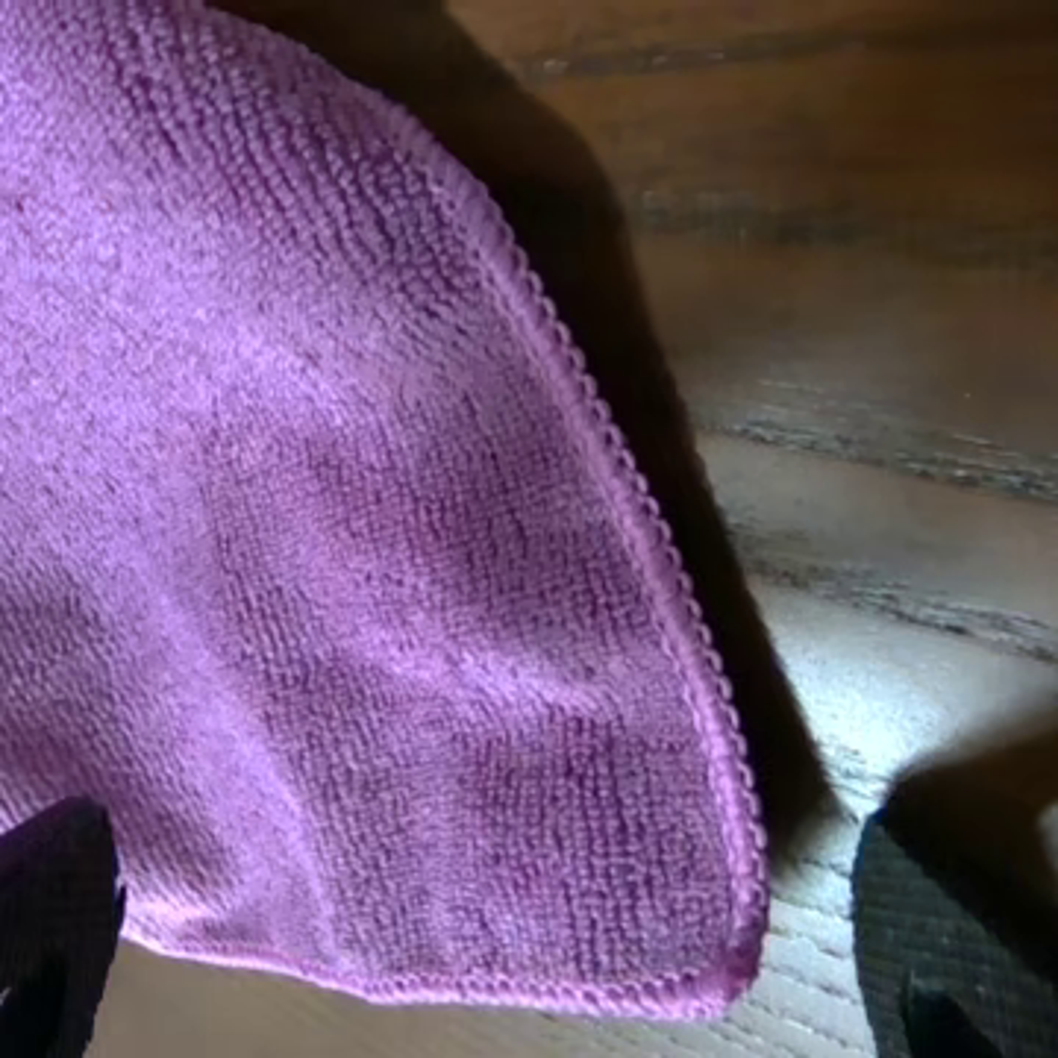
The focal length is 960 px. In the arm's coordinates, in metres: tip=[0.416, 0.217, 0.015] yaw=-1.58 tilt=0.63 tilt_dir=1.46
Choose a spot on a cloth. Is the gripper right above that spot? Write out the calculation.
Cloth: pixel (198, 501)
Spot straight below the gripper: (578, 779)
Offset right in the picture ≈ -0.064 m
Offset up in the picture ≈ 0.020 m
Picture right, in the arm's axes = (cos(yaw), sin(yaw)) = (cos(-1.58), sin(-1.58)) = (-0.009, -1.000)
Picture up, in the arm's axes = (-sin(yaw), cos(yaw)) = (1.000, -0.009)
Move = offset right · picture right + offset up · picture up = -0.064 · (-0.009, -1.000) + 0.020 · (1.000, -0.009) = (0.021, 0.064) m
Goal = tip + move = (0.416, 0.217) + (0.021, 0.064) = (0.437, 0.281) m
Distance to move = √(0.021² + 0.064²) = 0.067 m
Lined up (within 0.02 m)? 0.067 ≥ 0.02, so no
